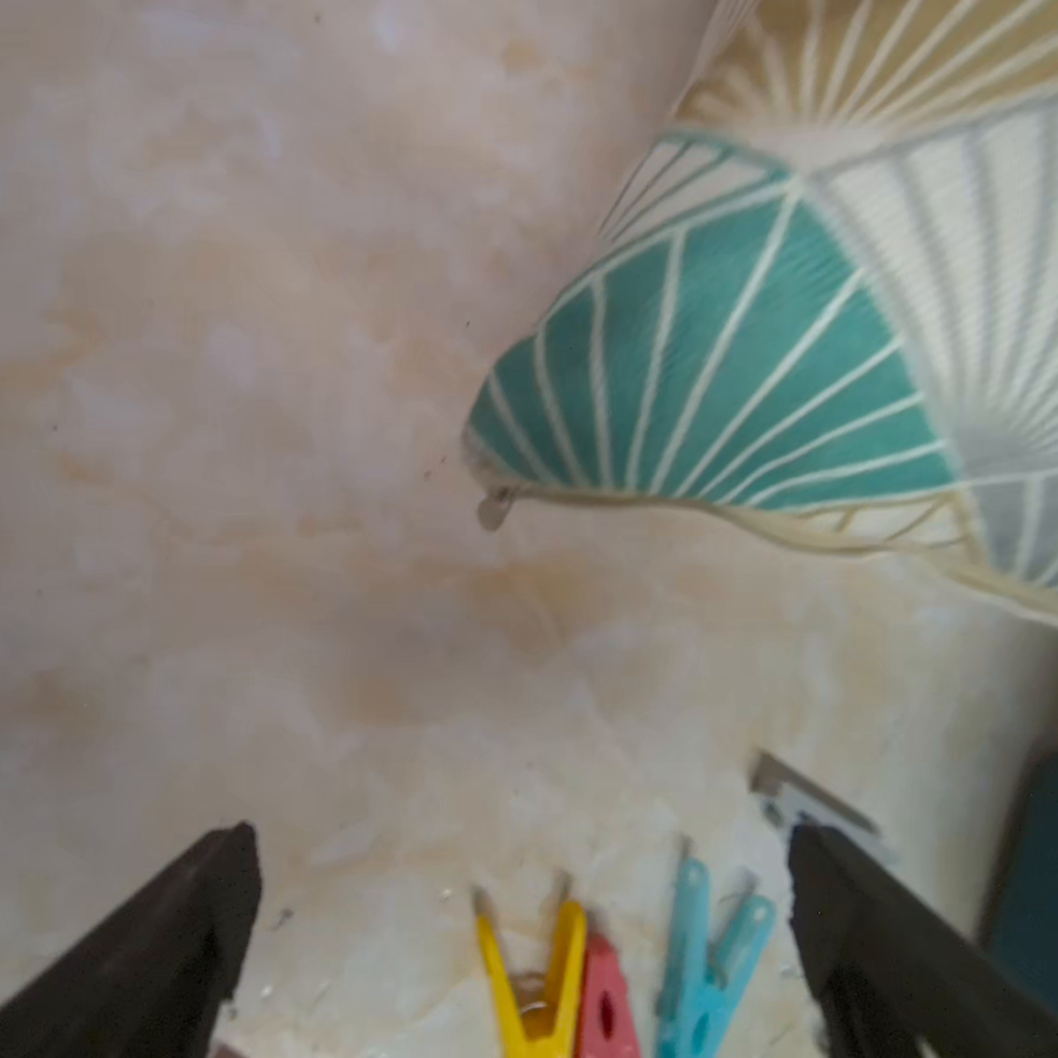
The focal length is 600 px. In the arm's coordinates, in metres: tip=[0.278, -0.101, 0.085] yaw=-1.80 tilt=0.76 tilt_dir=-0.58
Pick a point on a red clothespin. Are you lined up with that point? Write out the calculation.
Red clothespin: pixel (606, 1016)
Going straight down, the gripper lands at: (425, 775)
Offset right in the image: about 0.051 m
Offset up in the image: about -0.061 m
Image right, in the arm's axes = (cos(yaw), sin(yaw)) = (cos(-1.80), sin(-1.80)) = (-0.227, -0.974)
Image up, in the arm's axes = (-sin(yaw), cos(yaw)) = (0.974, -0.227)
Move = offset right * image right + offset up * image up = 0.051 * (-0.227, -0.974) + (-0.061) * (0.974, -0.227) = (-0.071, -0.036) m
New position = tip + move = (0.278, -0.101) + (-0.071, -0.036) = (0.207, -0.137) m
Length of the move = sqrt((-0.071)^2 + (-0.036)^2) = 0.080 m
Lined up (within 0.02 m)? 0.080 >= 0.02, so no
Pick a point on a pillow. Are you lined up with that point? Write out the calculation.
Pillow: pixel (952, 314)
Going straight down, the gripper lands at: (425, 775)
Offset right in the image: about 0.066 m
Offset up in the image: about 0.083 m
Image right, in the arm's axes = (cos(yaw), sin(yaw)) = (cos(-1.80), sin(-1.80)) = (-0.227, -0.974)
Image up, in the arm's axes = (-sin(yaw), cos(yaw)) = (0.974, -0.227)
Move = offset right * image right + offset up * image up = 0.066 * (-0.227, -0.974) + 0.083 * (0.974, -0.227) = (0.066, -0.083) m
New position = tip + move = (0.278, -0.101) + (0.066, -0.083) = (0.344, -0.184) m
Length of the move = sqrt(0.066^2 + (-0.083)^2) = 0.106 m
Lined up (within 0.02 m)? 0.106 >= 0.02, so no
